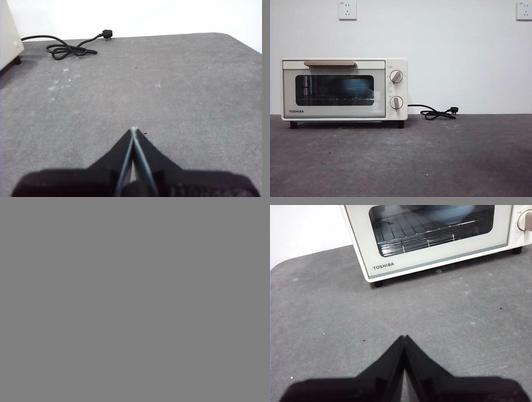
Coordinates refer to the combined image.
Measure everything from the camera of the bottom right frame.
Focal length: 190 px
(1) how far left-right is the oven at (434,241) relative to the hand
[A] right: 2.3 inches
[B] left: 2.3 inches
Solution: A
(2) Determine the axial distance between the fingertips and the oven at (434,241).
[A] 10.1 inches
[B] 17.1 inches
[C] 48.9 inches
[D] 28.9 inches
Solution: A
(3) In gripper-forward terms, how far away is the blue bowl at (448,212) from the tips?
[A] 6.9 inches
[B] 14.0 inches
[C] 9.8 inches
Solution: C
(4) How do I reposition the tool tip sideways and up or down so it's aimed at the blue bowl at (448,212)?
[A] right: 3.1 inches, down: 4.2 inches
[B] left: 3.1 inches, down: 4.2 inches
[C] right: 3.1 inches, up: 4.2 inches
[D] left: 3.1 inches, up: 4.2 inches
Solution: C
